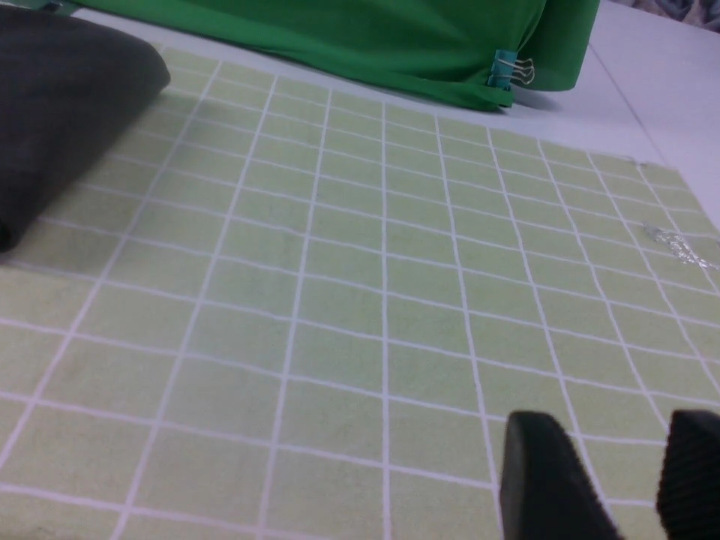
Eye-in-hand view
Point to a binder clip. (Use 'n/a' if it's out of view.) (508, 71)
